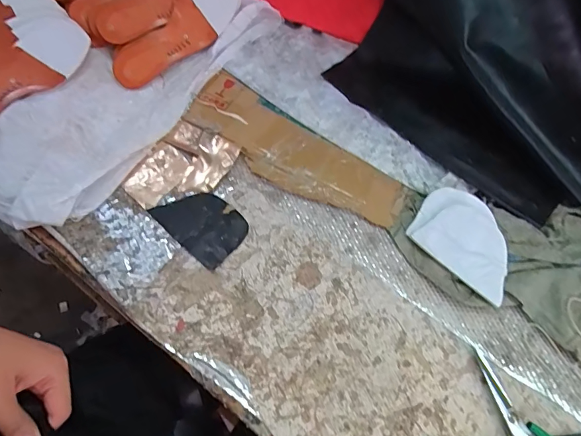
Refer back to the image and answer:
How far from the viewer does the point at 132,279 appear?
0.46 m

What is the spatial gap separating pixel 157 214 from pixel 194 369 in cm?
19.4

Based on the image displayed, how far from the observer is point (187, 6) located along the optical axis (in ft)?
2.00

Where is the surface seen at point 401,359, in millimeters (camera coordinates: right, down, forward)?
(122, 157, 458)

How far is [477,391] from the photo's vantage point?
1.479 ft

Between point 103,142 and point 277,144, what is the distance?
0.23 metres

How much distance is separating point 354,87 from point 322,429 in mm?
465

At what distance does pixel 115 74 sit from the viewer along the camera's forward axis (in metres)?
0.58

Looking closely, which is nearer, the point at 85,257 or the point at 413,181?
the point at 85,257

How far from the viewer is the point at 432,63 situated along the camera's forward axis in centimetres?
58.9

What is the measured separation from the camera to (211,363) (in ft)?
1.41

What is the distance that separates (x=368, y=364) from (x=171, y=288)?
235 millimetres

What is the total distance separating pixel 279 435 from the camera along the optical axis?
40.6 centimetres

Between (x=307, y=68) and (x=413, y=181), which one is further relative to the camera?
(x=307, y=68)

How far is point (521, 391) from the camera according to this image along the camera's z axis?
1.495 ft

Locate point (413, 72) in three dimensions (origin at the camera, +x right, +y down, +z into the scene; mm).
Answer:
(180, -213, 604)

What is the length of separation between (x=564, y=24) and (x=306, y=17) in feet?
1.18

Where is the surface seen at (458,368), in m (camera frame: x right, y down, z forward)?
(0.186, 0.167, 0.461)

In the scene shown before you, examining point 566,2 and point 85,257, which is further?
point 566,2

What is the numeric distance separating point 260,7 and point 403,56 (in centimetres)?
23.6

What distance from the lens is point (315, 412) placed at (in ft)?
1.38
